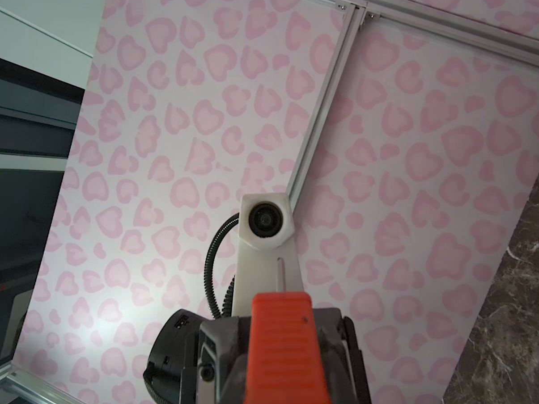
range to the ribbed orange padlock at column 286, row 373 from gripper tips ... 23 mm
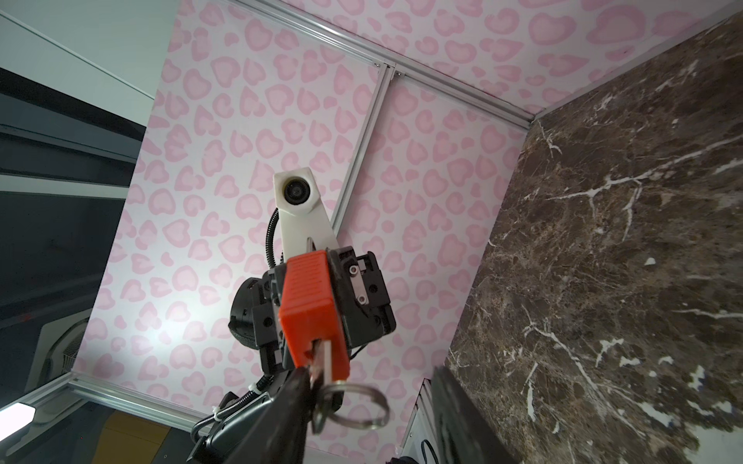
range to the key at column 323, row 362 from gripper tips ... 18 mm
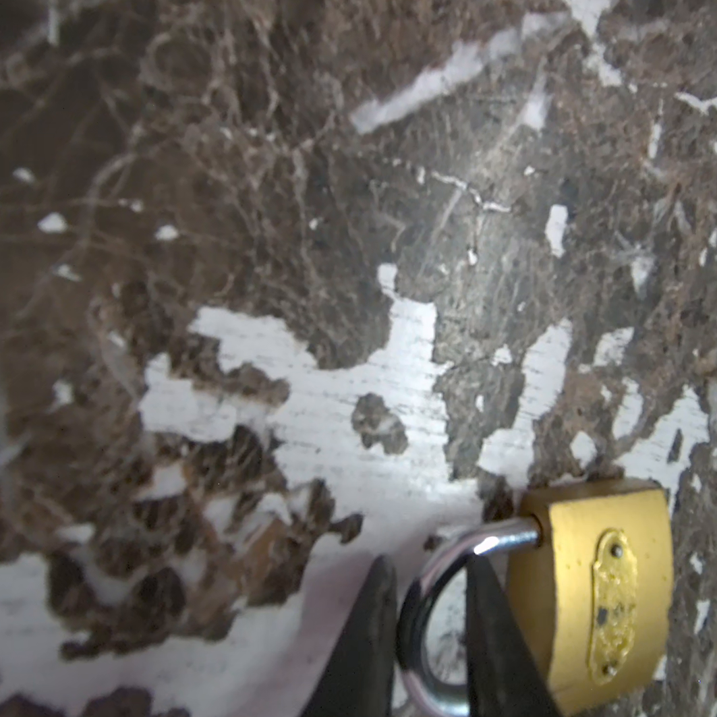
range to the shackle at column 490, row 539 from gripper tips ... 17 mm
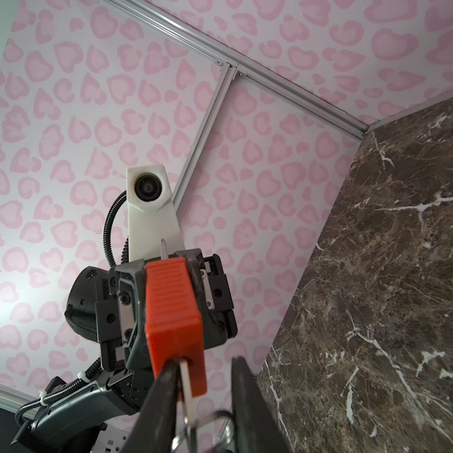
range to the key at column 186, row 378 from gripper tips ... 5 mm
